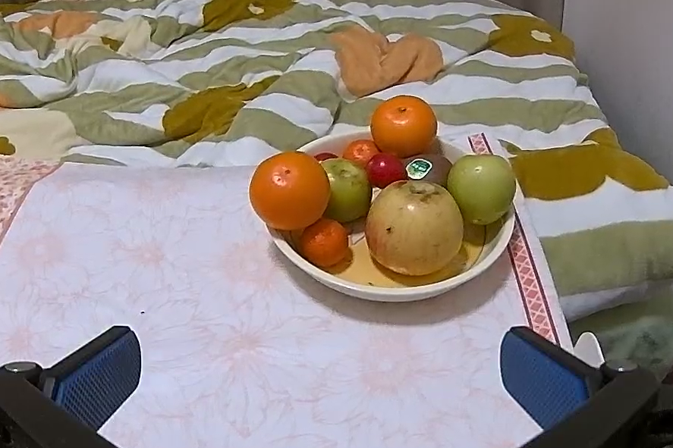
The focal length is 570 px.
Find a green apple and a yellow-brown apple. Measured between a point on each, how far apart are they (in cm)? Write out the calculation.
Green apple: at (482, 187), depth ≈ 41.4 cm
Yellow-brown apple: at (414, 227), depth ≈ 39.1 cm
Difference in the image plane ≈ 6.3 cm
Depth difference = 41.4 - 39.1 = 2.3 cm
Straight-line distance = sqrt(difference in the image plane^2 + depth difference^2) = sqrt(6.3^2 + 2.3^2) = 6.7 cm
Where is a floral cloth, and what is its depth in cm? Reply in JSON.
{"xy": [218, 308], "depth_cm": 41.0}
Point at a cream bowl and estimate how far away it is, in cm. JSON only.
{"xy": [429, 289], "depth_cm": 37.8}
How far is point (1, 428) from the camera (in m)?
0.079
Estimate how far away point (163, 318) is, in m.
0.403
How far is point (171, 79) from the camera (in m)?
1.025
